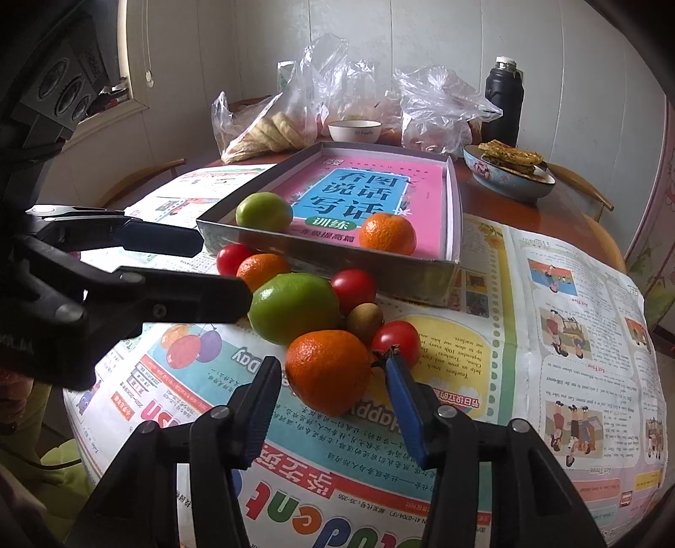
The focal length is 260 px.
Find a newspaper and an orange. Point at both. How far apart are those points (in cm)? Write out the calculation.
Newspaper: at (540, 335), depth ~ 15.3 cm
Orange: at (327, 364), depth ~ 10.8 cm
Difference in the image plane ~ 16.3 cm
Depth difference = 15.3 - 10.8 = 4.5 cm
Total distance = sqrt(difference in the image plane**2 + depth difference**2) = sqrt(16.3**2 + 4.5**2) = 16.9 cm
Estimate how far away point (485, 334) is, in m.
0.159
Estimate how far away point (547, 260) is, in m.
0.216
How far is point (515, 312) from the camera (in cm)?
17.1
